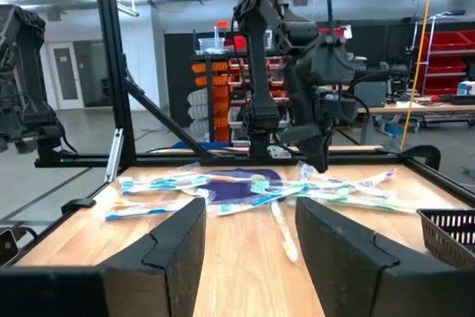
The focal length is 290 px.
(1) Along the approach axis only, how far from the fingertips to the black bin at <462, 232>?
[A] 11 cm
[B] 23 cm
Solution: B
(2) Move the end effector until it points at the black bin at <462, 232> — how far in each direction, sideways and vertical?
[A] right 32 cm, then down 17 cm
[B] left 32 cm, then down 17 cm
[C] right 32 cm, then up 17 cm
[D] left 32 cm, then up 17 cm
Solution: A
